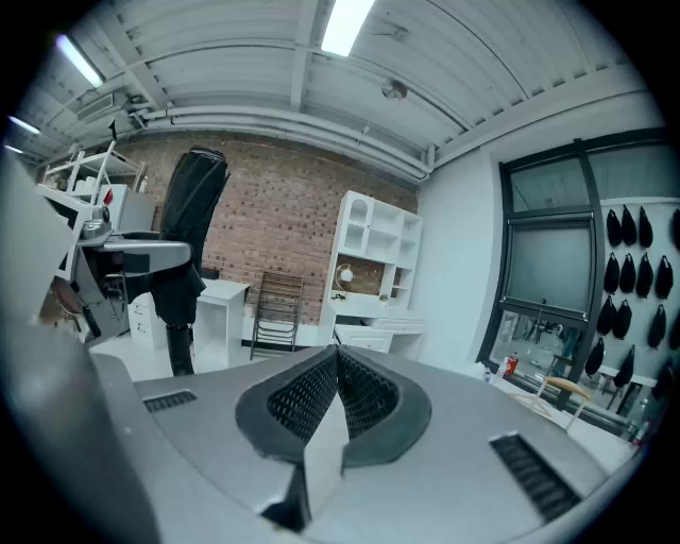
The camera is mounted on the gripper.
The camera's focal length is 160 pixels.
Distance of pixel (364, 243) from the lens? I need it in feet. 5.2
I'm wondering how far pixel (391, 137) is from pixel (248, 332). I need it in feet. 9.7
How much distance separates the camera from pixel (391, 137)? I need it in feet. 5.4
